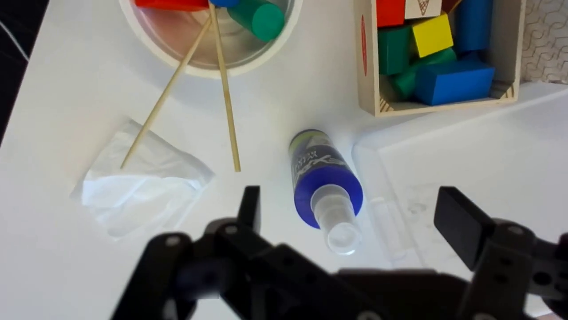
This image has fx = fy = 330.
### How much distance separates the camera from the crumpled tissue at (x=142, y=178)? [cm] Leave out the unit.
34.8

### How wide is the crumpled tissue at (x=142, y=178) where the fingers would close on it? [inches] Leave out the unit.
4.4

